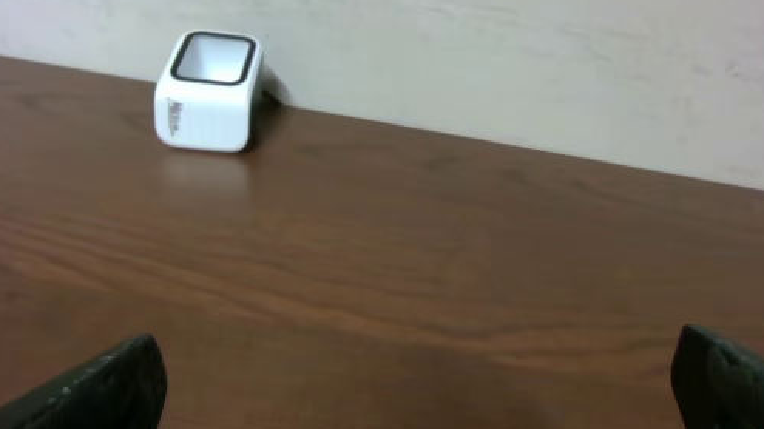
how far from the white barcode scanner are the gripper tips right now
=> 42.9 cm
